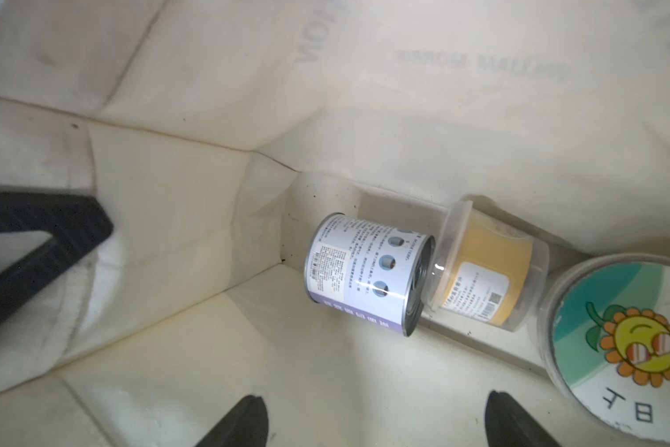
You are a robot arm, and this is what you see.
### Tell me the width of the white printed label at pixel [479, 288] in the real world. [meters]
approx. 0.030 m

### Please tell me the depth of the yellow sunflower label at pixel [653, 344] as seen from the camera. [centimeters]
approx. 14.3 cm

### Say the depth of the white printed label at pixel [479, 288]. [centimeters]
approx. 18.2 cm

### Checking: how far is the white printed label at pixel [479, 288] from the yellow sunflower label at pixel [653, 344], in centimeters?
approx. 8.3 cm

